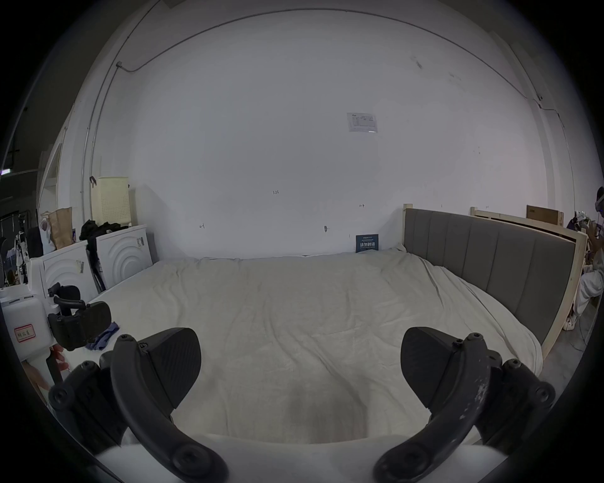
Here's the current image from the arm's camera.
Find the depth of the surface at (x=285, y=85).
103.5 centimeters
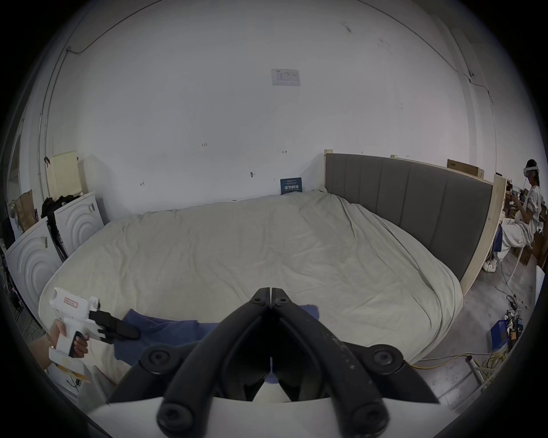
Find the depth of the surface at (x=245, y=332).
6.1 centimeters
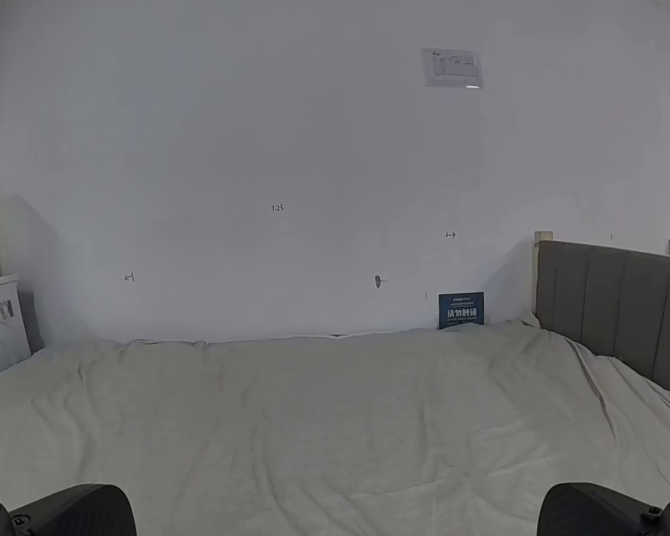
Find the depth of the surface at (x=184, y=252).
128.3 centimeters
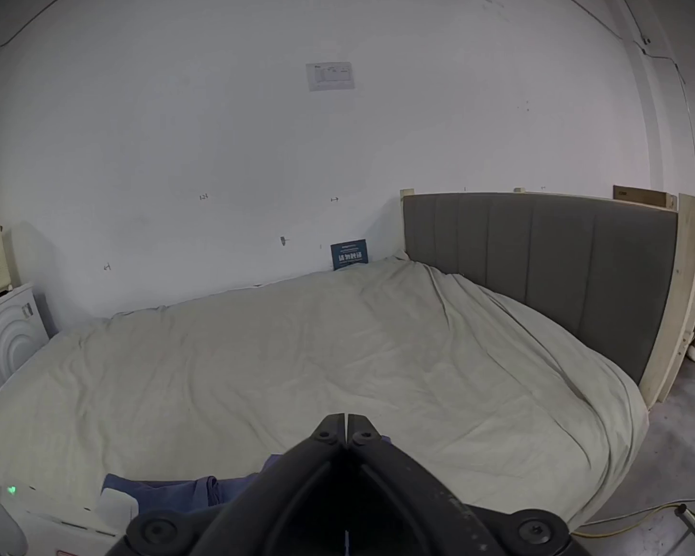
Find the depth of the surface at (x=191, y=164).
107.9 centimeters
